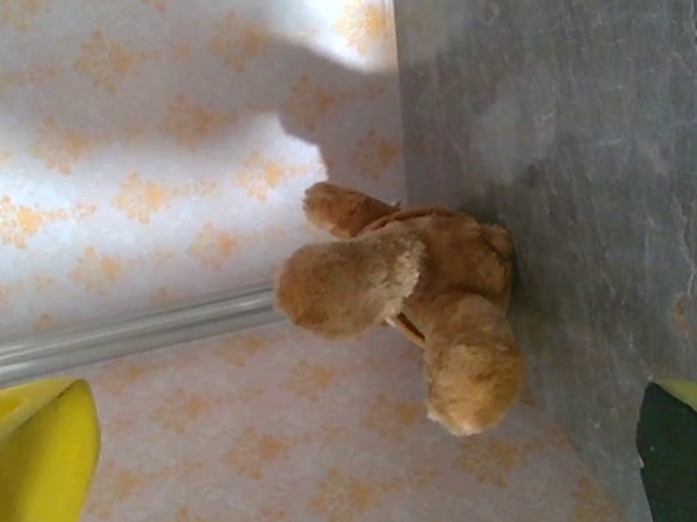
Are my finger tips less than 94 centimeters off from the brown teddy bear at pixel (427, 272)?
Yes

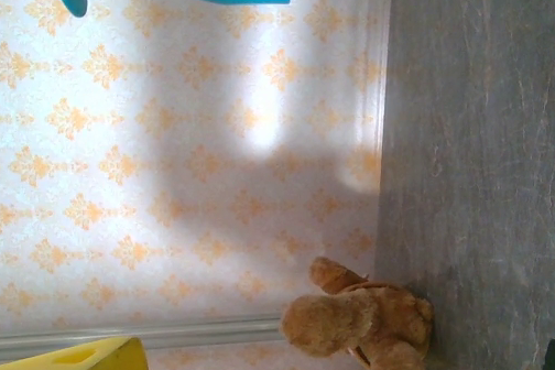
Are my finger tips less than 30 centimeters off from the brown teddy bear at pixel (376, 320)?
No

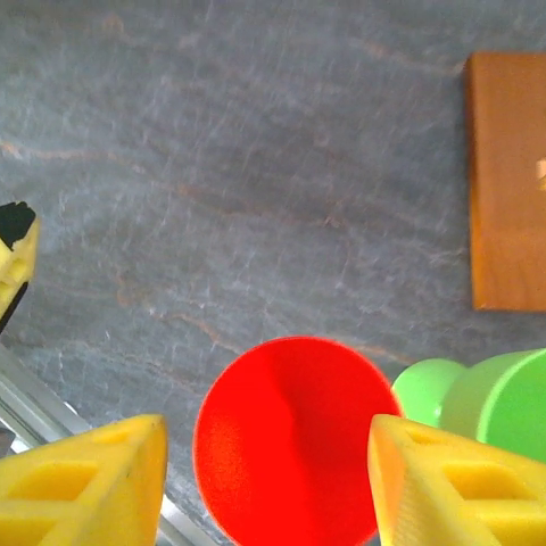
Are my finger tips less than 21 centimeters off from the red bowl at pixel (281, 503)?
Yes

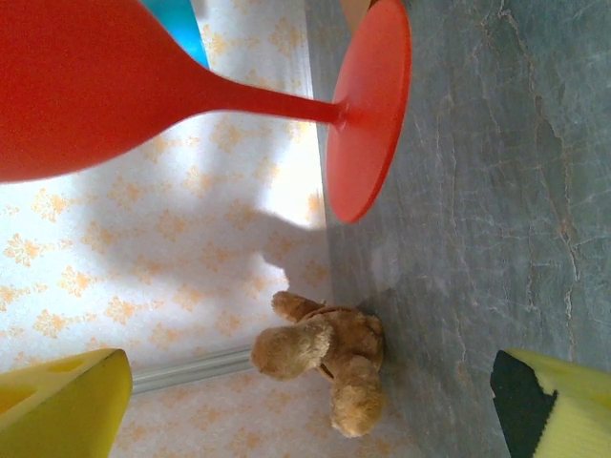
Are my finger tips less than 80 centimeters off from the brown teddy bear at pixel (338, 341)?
Yes

